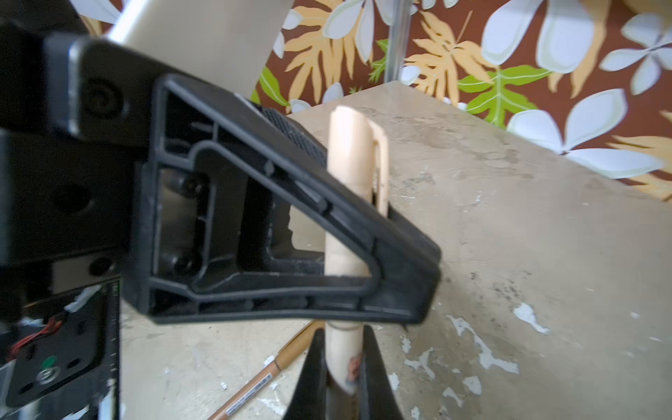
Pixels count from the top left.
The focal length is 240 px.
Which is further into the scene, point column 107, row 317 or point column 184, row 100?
point column 107, row 317
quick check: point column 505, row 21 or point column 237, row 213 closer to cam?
point column 237, row 213
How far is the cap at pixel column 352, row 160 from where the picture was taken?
2.5 inches
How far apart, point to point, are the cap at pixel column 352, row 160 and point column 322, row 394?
2.4 inches
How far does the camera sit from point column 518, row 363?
8.9 inches
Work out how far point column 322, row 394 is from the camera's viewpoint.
2.6 inches
